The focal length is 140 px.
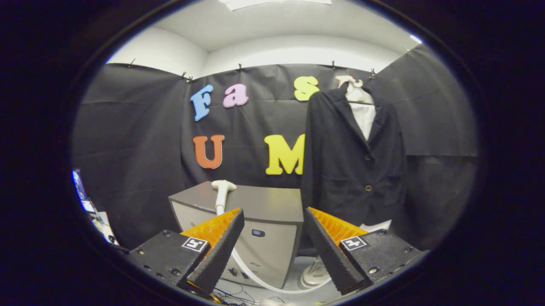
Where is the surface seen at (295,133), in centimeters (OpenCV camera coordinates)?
(12.7, -16.5, 88.9)

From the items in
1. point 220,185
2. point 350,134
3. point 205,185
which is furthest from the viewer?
point 205,185

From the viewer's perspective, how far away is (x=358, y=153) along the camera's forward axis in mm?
413

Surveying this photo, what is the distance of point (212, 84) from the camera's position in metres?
0.94

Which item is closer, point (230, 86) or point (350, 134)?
point (350, 134)

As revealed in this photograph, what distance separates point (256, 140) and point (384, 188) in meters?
0.80

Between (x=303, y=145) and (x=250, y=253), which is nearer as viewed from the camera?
(x=250, y=253)

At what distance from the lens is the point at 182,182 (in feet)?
3.09

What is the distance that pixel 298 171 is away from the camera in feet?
2.98

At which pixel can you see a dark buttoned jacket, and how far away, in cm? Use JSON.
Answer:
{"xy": [355, 165], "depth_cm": 41.3}

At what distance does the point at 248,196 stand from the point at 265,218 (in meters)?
0.19

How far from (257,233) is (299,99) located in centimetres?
91.3

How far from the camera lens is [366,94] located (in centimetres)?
43.8

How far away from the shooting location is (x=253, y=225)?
0.35 m

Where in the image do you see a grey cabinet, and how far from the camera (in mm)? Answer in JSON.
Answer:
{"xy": [264, 204], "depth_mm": 462}

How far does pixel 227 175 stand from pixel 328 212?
764 mm

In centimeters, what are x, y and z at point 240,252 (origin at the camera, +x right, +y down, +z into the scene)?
(-13.4, 42.3, 37.1)

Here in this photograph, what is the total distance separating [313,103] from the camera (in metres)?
0.47

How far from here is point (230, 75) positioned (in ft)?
3.00
